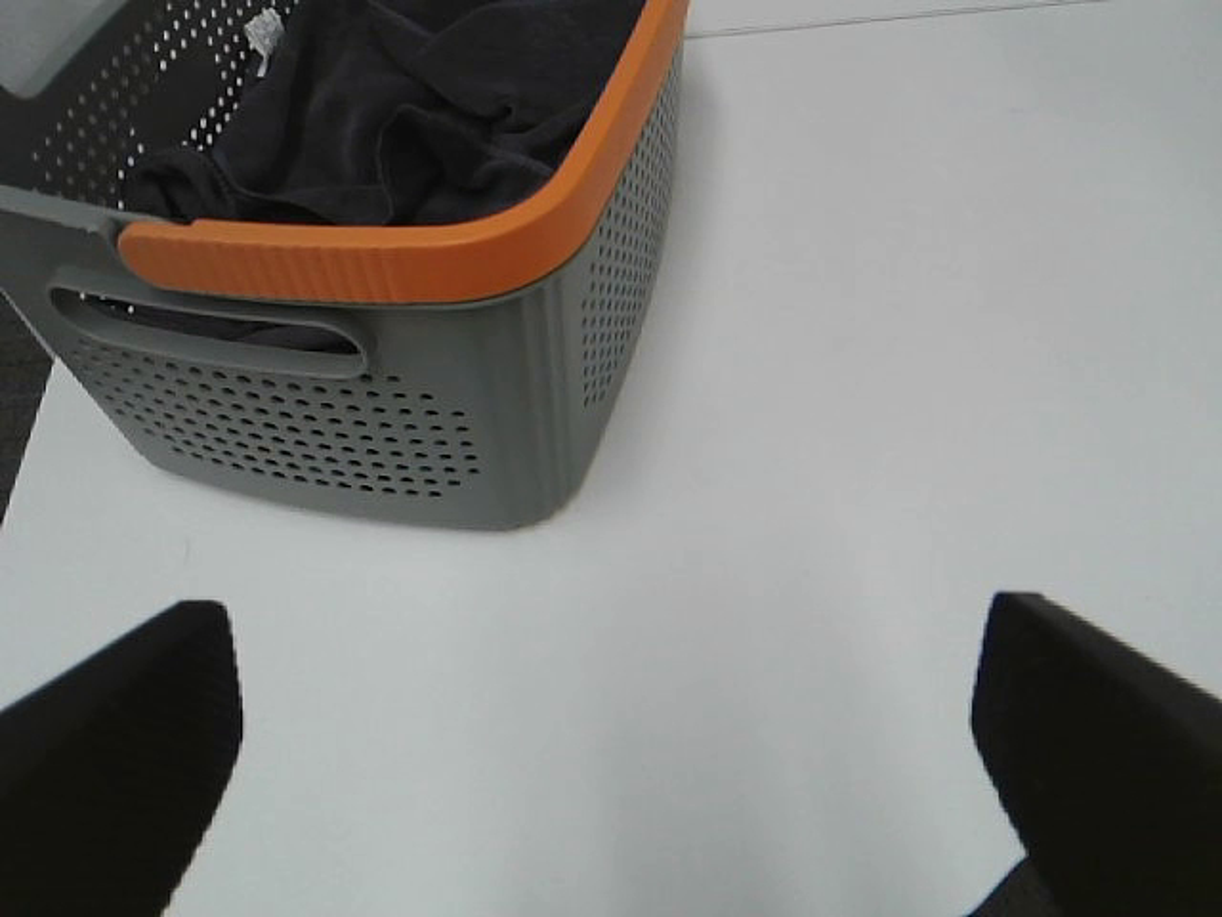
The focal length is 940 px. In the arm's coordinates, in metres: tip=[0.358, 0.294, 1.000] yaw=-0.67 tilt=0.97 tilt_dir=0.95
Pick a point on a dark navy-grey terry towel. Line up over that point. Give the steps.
Dark navy-grey terry towel: at (411, 115)
Going straight down, the gripper lands: below the picture
Error right in the picture ≈ -0.103 m
Error up in the picture ≈ 0.344 m
Picture right, in the arm's axes = (cos(yaw), sin(yaw)) = (cos(-0.67), sin(-0.67)) = (0.784, -0.621)
Picture up, in the arm's axes = (-sin(yaw), cos(yaw)) = (0.621, 0.784)
Move = error right × picture right + error up × picture up = -0.103 × (0.784, -0.621) + 0.344 × (0.621, 0.784) = (0.133, 0.334) m
New position = tip + move = (0.358, 0.294) + (0.133, 0.334) = (0.491, 0.628) m
Distance to move = √(0.133² + 0.334²) = 0.360 m
Lined up before moving (within 0.02 m)? 0.360 ≥ 0.02, so no
